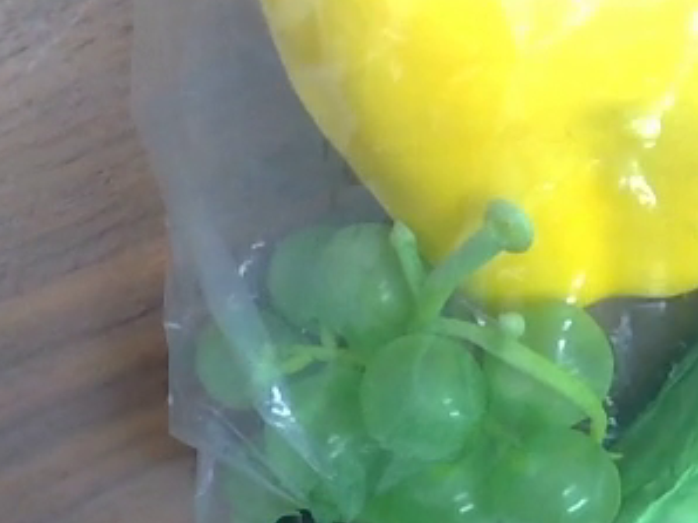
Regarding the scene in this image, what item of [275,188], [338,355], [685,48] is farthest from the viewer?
[275,188]

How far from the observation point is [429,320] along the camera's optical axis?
0.127m

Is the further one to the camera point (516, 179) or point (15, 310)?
point (15, 310)

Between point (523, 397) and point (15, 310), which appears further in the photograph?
point (15, 310)

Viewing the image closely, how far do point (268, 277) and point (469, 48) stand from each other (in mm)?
61

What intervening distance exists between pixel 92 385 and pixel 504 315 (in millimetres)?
93

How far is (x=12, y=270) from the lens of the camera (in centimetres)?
17.3

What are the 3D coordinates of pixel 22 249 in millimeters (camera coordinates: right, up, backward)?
(-61, 2, -173)

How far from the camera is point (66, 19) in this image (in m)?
0.165

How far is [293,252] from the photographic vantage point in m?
0.151

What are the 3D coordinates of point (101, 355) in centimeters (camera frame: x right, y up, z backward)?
(-4.8, -1.8, -17.9)

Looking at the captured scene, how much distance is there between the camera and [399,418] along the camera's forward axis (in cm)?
12.6

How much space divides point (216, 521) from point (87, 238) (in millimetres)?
62

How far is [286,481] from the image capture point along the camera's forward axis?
14.0 centimetres

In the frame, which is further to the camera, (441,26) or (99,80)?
(99,80)

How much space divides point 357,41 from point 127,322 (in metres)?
0.086

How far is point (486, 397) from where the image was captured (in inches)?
4.93

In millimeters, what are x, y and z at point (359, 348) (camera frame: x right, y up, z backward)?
(2, -13, -134)

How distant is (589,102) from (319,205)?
0.191ft

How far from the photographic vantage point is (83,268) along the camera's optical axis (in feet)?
0.573

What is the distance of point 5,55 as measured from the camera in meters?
0.165

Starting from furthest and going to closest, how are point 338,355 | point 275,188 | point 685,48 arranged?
point 275,188
point 338,355
point 685,48

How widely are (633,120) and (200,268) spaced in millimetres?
90
